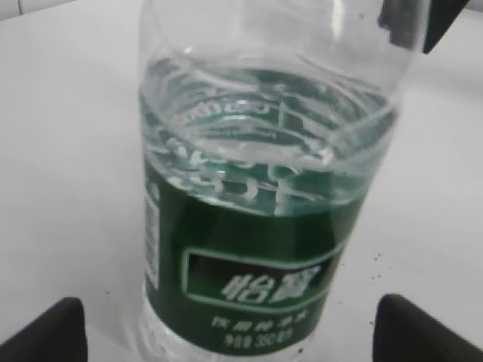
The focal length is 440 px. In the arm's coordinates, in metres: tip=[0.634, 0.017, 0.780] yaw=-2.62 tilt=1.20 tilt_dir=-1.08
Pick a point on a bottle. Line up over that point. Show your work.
Bottle: pixel (237, 290)
Where the gripper would land: (231, 328)
Offset right in the picture ~ 0.000 m
Offset up in the picture ~ -0.004 m
Picture right, in the arm's axes = (cos(yaw), sin(yaw)) = (cos(-2.62), sin(-2.62)) = (-0.867, -0.498)
Picture up, in the arm's axes = (-sin(yaw), cos(yaw)) = (0.498, -0.867)
Move = offset right * picture right + offset up * picture up = 0.000 * (-0.867, -0.498) + (-0.004) * (0.498, -0.867) = (-0.002, 0.003) m
Target = tip + move = (0.634, 0.017) + (-0.002, 0.003) = (0.632, 0.020) m
Length of the move = sqrt((-0.002)**2 + 0.003**2) = 0.004 m
Lined up before moving (within 0.02 m)? 0.004 < 0.02, so yes
